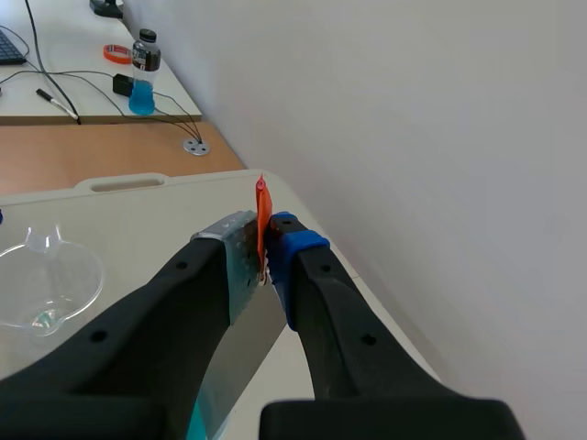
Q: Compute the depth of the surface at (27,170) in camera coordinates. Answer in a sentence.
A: Relative to the camera, the surface at (27,170) sits at a depth of 75.0 centimetres.
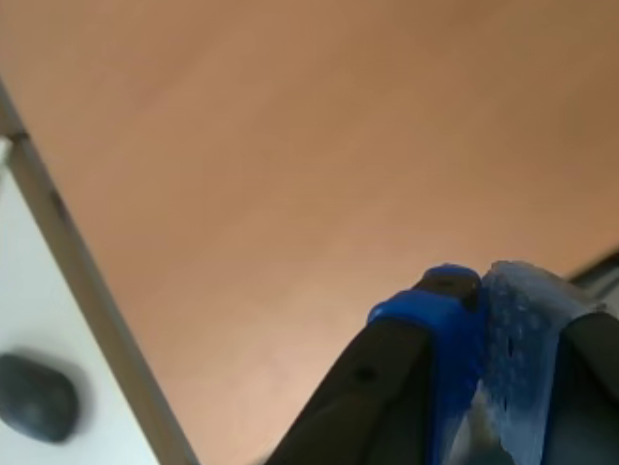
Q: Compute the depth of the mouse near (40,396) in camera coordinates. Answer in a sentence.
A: Relative to the camera, the mouse near (40,396) sits at a depth of 60.5 centimetres.
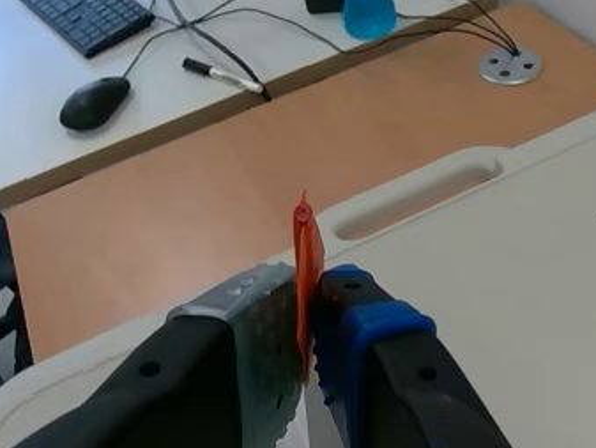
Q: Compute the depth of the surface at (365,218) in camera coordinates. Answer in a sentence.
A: Relative to the camera, the surface at (365,218) sits at a depth of 38.6 centimetres.
